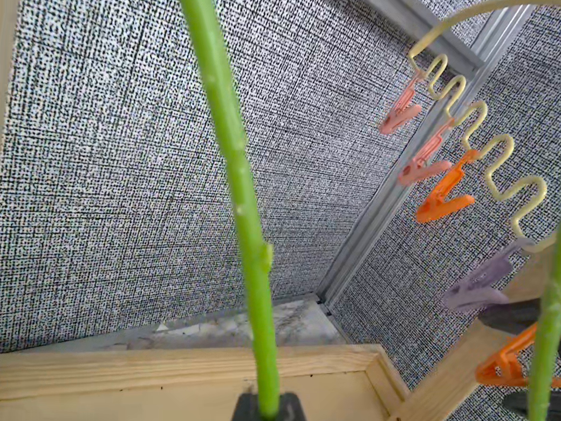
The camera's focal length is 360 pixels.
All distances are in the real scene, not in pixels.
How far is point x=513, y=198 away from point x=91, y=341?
Approx. 61 centimetres.

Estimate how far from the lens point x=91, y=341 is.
Approx. 44 centimetres.

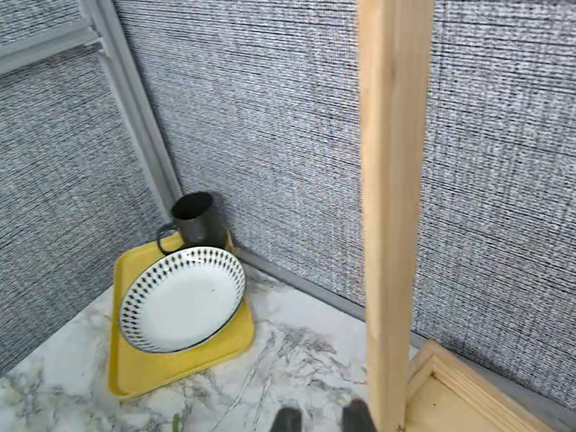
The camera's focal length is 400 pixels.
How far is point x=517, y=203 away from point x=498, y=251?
Approx. 7 centimetres.

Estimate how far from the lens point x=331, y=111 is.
Approx. 48 centimetres.

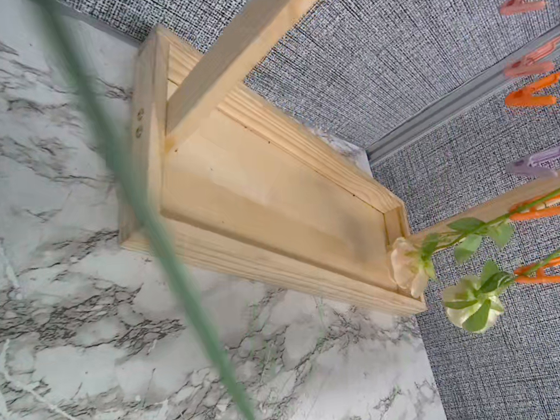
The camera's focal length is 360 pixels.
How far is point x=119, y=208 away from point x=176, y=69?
Approx. 17 centimetres.

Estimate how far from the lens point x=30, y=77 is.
Approx. 35 centimetres.

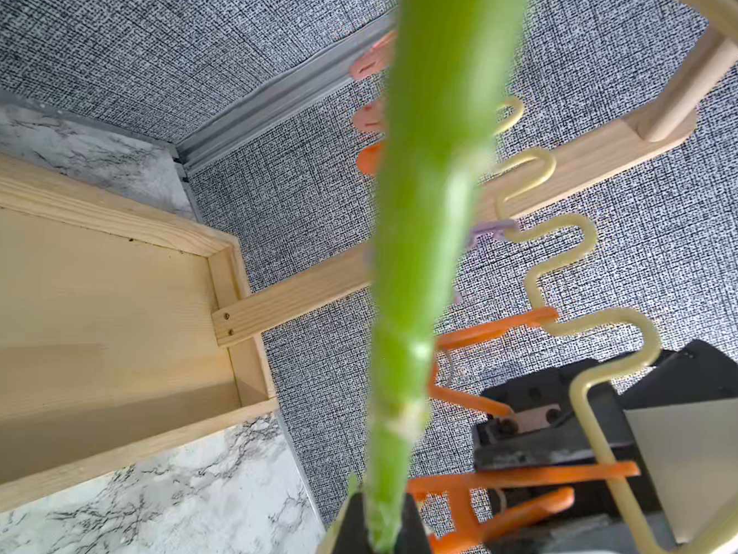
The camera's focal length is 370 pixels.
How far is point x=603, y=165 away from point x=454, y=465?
Approx. 44 centimetres.

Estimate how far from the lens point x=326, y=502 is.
Approx. 62 centimetres.

